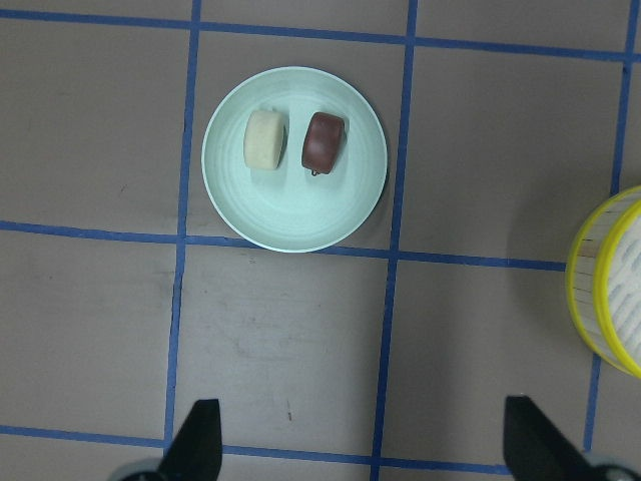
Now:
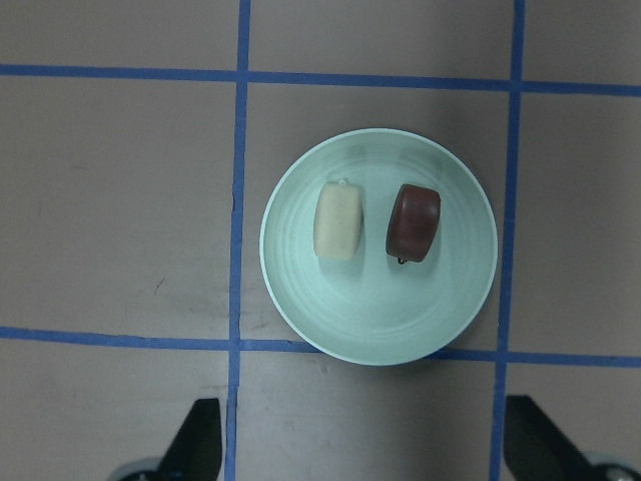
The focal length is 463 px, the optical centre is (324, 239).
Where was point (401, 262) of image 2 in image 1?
[314, 174]
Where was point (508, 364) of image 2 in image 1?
[398, 260]
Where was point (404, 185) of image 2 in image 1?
[316, 113]
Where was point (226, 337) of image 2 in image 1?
[175, 233]
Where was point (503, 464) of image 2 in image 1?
[392, 341]
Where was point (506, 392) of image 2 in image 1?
[396, 283]
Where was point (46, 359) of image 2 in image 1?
[29, 246]
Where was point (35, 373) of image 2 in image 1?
[20, 258]
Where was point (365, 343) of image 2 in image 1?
[284, 238]
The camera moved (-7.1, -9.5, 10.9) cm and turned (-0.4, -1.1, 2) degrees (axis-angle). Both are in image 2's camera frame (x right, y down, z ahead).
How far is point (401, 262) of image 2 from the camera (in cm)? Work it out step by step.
Match in image 1: (314, 174)
Lens distortion: small
With the camera's turn undone = (314, 174) rotated by (0.4, 1.1, -2) degrees = (321, 171)
Disparity in y = 171 - 262 = -91 px
Pixels from centre = 171 - 239 = -68 px
Depth = (focal length * move down - pixels from centre * move ahead) / disparity = (463 * (-9.5) - (-68) * 10.9) / (-91) = (-4398.5 - (-741.2)) / (-91) = -3657.3 / (-91) = 40.2 cm
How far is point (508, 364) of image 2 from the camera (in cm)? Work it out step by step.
Match in image 1: (398, 260)
Lens distortion: small
With the camera's turn undone = (398, 260) rotated by (0.4, 1.1, -2) degrees = (408, 254)
Disparity in y = 254 - 364 = -110 px
Pixels from centre = 254 - 239 = 15 px
Depth = (focal length * move down - pixels from centre * move ahead) / disparity = (463 * (-9.5) - 15 * 10.9) / (-110) = (-4398.5 - 163.5) / (-110) = -4562 / (-110) = 41.5 cm
